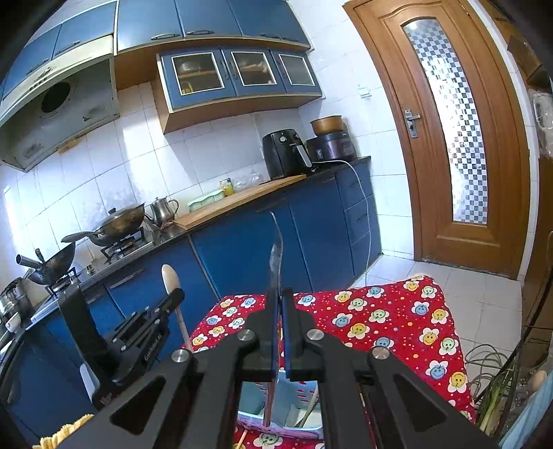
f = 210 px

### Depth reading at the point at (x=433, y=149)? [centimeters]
91.3

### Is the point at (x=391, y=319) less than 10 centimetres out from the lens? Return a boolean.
False

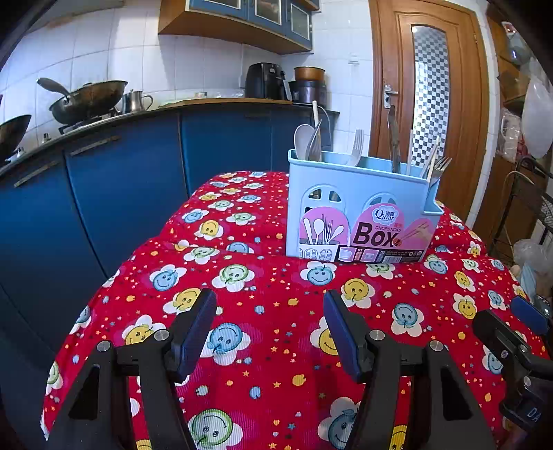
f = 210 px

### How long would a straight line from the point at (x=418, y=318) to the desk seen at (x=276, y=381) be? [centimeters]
13.6

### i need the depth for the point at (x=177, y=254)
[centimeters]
23.7

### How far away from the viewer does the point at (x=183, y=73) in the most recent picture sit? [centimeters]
87.0

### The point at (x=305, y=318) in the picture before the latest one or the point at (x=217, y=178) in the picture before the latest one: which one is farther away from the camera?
point at (x=217, y=178) in the picture before the latest one

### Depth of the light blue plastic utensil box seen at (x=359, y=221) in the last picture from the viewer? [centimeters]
19.9

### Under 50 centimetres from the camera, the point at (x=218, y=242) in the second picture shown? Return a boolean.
True

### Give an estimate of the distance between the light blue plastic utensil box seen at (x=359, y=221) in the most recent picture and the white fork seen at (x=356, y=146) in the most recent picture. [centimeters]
8.3

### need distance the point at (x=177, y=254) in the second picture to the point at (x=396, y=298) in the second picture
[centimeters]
24.5

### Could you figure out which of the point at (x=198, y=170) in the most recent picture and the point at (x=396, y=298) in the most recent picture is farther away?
point at (x=198, y=170) in the most recent picture

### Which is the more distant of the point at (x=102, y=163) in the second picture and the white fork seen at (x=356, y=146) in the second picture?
point at (x=102, y=163) in the second picture

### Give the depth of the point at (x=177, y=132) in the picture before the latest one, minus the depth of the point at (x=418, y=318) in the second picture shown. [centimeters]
91.2

